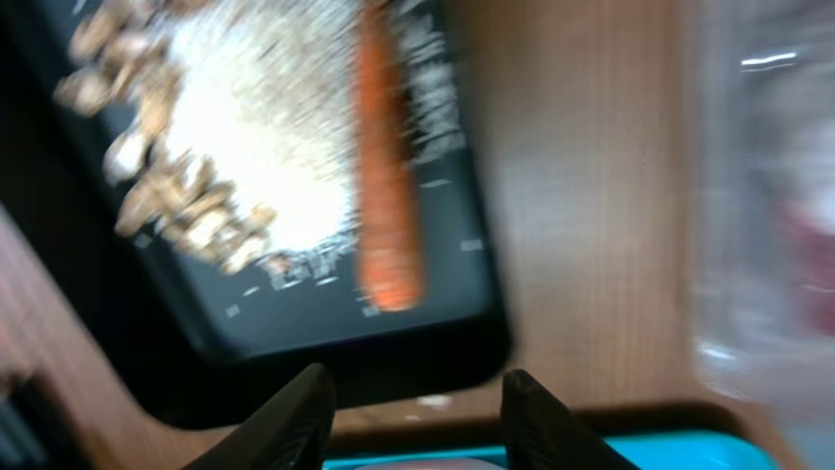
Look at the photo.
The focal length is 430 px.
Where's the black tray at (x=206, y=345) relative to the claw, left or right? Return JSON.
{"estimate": "left"}
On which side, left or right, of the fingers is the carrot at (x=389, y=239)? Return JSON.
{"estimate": "left"}
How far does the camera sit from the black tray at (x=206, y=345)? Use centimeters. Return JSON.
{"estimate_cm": 23.6}
